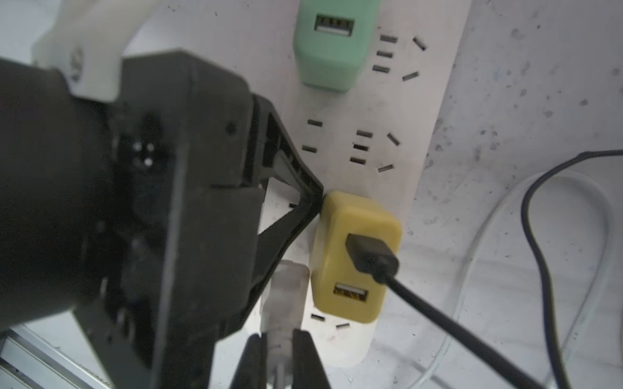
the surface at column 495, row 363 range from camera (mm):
66
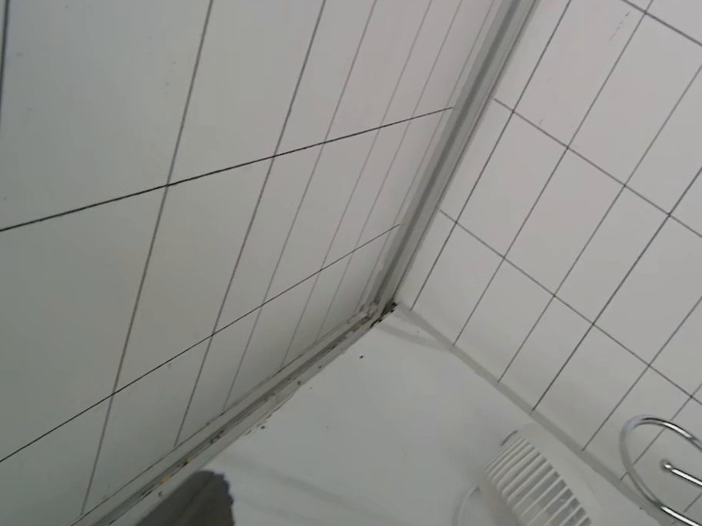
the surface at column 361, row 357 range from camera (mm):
668
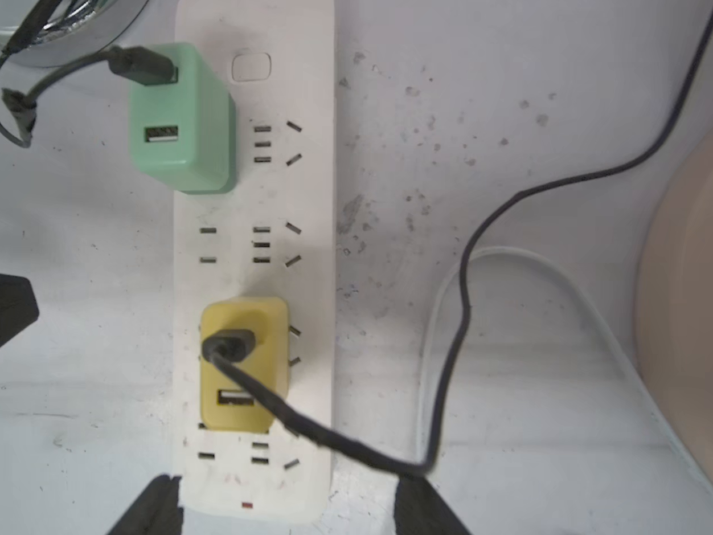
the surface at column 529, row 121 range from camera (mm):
199
